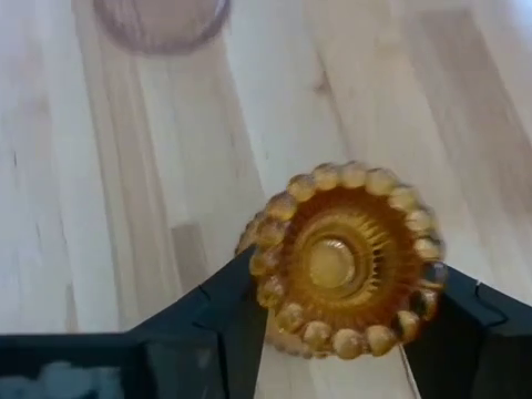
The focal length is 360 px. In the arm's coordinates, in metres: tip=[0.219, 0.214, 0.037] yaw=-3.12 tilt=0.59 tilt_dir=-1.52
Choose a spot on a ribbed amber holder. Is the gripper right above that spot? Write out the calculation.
Ribbed amber holder: pixel (349, 269)
Spot straight below the gripper: (334, 258)
Error right in the image: about 0.002 m
Error up in the image: about -0.004 m
Image right, in the arm's axes = (cos(yaw), sin(yaw)) = (cos(-3.12), sin(-3.12)) = (-1.000, -0.022)
Image up, in the arm's axes = (-sin(yaw), cos(yaw)) = (0.022, -1.000)
Move = error right * image right + error up * image up = 0.002 * (-1.000, -0.022) + (-0.004) * (0.022, -1.000) = (-0.002, 0.004) m
Target = tip + move = (0.219, 0.214) + (-0.002, 0.004) = (0.217, 0.218) m
Distance to move = sqrt((-0.002)^2 + 0.004^2) = 0.004 m
Lined up (within 0.02 m)? 0.004 < 0.02, so yes
